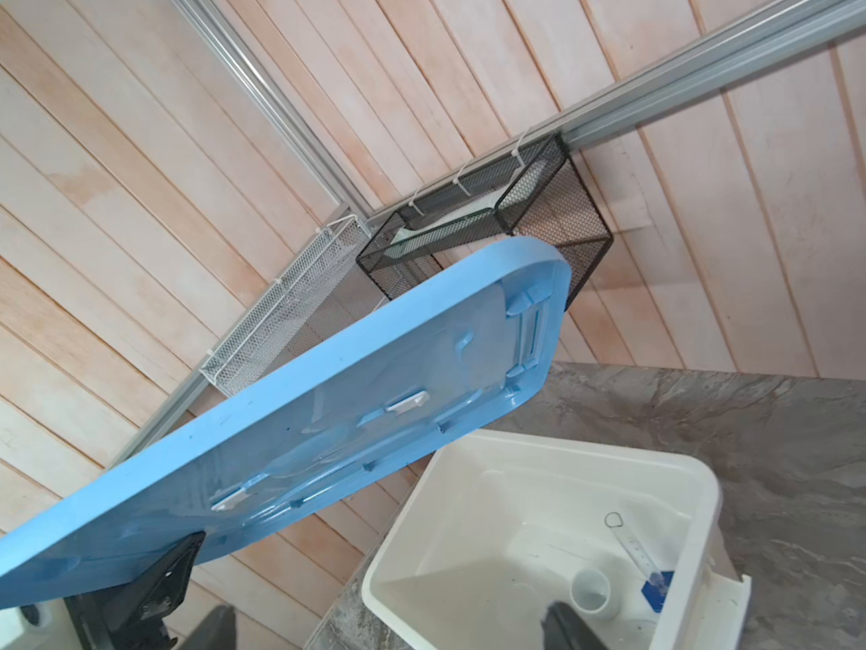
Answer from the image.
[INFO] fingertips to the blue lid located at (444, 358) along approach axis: 14 centimeters
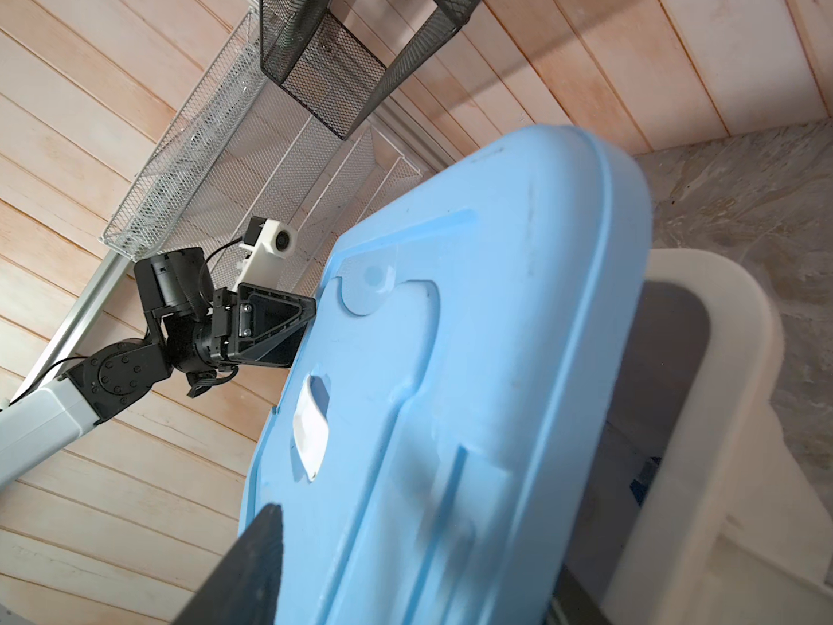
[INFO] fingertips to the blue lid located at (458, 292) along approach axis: 4 centimeters
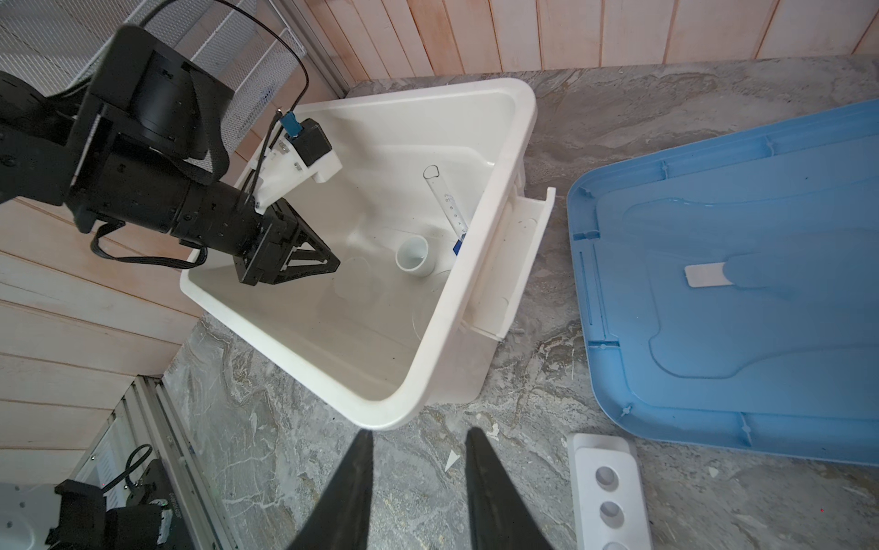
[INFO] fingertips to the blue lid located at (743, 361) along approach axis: 11 centimeters
